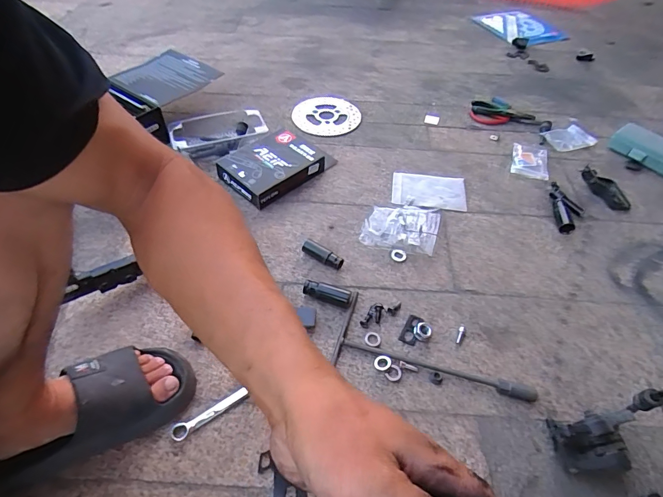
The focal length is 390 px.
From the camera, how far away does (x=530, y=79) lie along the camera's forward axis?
111.8cm

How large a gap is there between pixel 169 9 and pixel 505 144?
1.257m

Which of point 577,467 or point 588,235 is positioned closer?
point 577,467

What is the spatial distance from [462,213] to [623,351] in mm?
344

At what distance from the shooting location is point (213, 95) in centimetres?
98.0

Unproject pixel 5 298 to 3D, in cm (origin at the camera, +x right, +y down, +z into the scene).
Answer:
(-24.3, 3.7, 28.9)

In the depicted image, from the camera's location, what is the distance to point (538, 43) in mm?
1316

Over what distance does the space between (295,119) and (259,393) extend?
0.824m

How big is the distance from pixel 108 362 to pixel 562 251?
2.524 ft

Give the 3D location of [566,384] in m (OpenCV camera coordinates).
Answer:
(0.339, 0.196, 0.559)

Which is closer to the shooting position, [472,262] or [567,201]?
[472,262]

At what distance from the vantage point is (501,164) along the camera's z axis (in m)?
0.878

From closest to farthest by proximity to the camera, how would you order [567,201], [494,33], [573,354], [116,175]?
1. [116,175]
2. [573,354]
3. [567,201]
4. [494,33]

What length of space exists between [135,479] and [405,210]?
0.596 metres

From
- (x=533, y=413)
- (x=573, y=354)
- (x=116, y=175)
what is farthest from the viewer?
(x=573, y=354)

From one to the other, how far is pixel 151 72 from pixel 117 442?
2.518 feet

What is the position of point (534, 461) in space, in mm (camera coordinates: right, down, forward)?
(260, 273, 497)

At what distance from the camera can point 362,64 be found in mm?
1145

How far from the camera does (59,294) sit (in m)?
0.365

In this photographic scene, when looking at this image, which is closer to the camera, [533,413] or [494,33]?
[533,413]

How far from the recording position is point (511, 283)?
671mm

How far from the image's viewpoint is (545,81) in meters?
1.139

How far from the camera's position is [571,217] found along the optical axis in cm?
76.4
